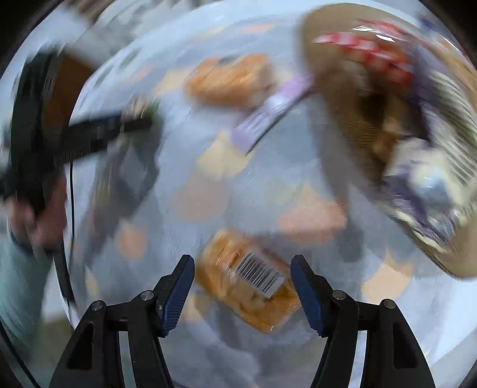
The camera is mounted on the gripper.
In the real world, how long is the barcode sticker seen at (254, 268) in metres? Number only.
0.034
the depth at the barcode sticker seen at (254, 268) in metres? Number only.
0.127
